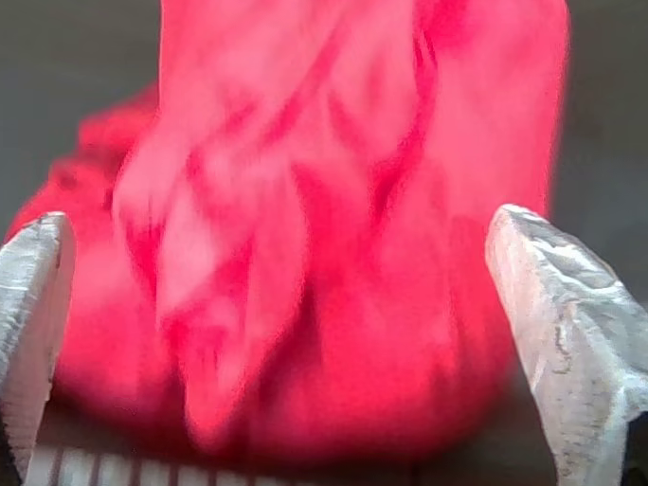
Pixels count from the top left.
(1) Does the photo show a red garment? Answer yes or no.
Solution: Yes.
